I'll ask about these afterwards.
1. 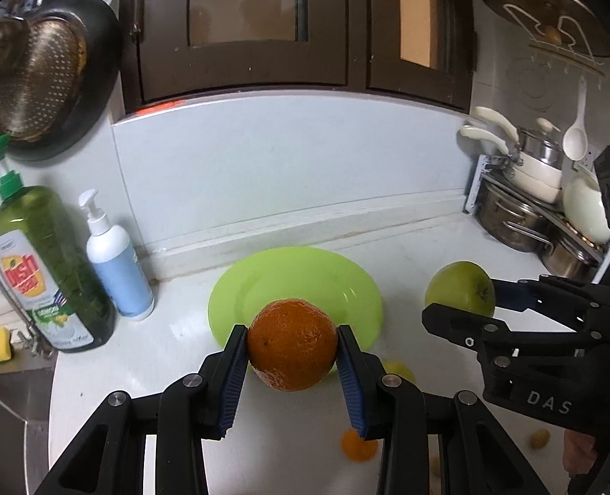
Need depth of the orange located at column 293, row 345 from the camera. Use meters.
Approximately 0.095 m.
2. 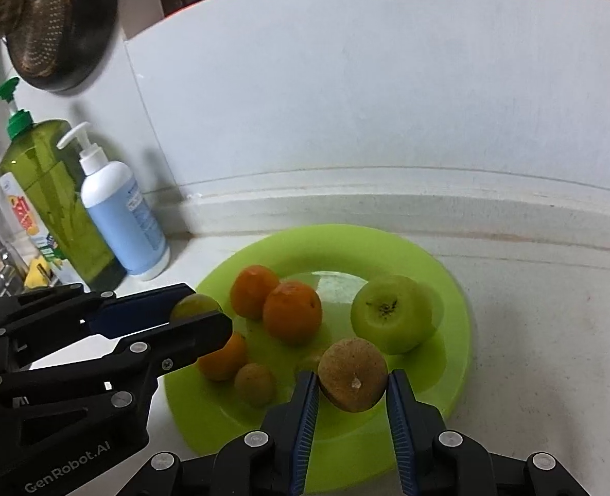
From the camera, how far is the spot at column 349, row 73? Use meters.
Approximately 0.224 m.
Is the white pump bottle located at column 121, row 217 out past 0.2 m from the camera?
Yes.
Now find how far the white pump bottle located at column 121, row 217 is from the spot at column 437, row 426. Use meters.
Approximately 0.312 m.
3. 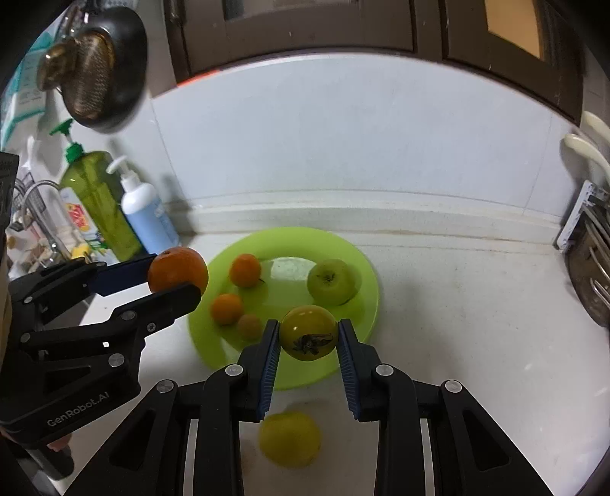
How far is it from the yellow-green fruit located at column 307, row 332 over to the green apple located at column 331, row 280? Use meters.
Approximately 0.123 m.
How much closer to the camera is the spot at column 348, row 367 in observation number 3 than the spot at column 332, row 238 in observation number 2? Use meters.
0.190 m.
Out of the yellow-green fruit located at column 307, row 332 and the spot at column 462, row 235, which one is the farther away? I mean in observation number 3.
The spot at column 462, row 235.
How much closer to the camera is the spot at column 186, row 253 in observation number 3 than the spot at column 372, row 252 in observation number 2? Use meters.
0.125 m.
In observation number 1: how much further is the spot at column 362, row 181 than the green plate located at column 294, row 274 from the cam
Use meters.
Approximately 0.068 m.
